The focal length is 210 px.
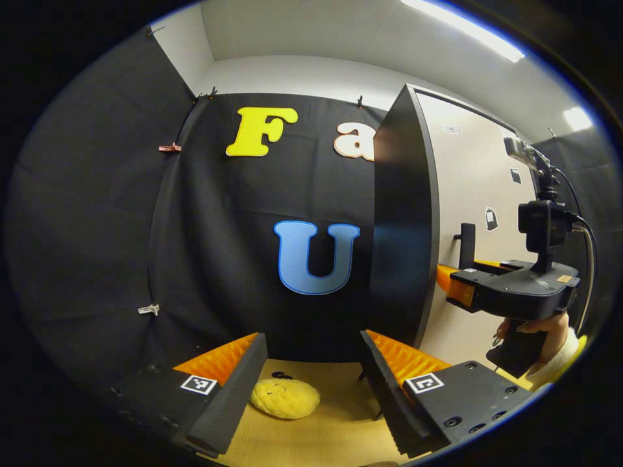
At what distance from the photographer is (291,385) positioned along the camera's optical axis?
1.429 ft

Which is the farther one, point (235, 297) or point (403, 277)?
point (235, 297)

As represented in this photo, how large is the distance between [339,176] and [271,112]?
0.472 meters

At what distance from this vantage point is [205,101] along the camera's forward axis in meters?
0.747

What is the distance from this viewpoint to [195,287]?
0.695 meters

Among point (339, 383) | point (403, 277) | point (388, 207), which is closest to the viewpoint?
point (403, 277)

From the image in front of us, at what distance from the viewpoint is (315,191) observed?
0.776 metres

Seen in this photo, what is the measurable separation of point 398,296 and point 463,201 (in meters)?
0.251

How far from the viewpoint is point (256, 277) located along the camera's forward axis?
28.57 inches

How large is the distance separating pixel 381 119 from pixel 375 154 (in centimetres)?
47.6

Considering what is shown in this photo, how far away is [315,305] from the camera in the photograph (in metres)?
0.740

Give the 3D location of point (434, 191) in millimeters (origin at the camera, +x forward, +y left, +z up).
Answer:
(294, -203, 79)

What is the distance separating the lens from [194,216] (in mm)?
698

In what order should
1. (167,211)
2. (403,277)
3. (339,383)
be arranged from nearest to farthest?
(403,277)
(339,383)
(167,211)

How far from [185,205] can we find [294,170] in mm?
457

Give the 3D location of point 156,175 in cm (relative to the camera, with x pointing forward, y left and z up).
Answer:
(62.3, 60.8, 26.3)

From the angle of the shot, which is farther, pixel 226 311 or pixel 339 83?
pixel 339 83

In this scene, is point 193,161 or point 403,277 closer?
point 403,277

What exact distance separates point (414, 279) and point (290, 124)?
837 millimetres

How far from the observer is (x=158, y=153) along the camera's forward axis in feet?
1.982

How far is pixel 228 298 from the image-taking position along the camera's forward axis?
2.333 feet

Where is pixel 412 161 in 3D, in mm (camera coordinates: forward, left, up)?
(358, -201, 163)

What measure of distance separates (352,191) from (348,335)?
664mm
